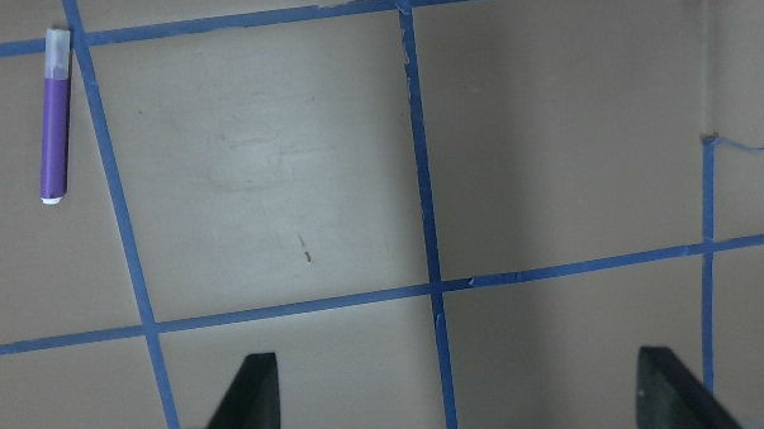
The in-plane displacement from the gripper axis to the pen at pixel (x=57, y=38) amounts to 26.9 cm left and 10.9 cm up.
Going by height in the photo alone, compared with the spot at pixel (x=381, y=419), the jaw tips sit higher.
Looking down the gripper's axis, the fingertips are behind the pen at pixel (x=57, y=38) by 27.6 cm.
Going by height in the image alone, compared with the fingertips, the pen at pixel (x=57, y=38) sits higher.
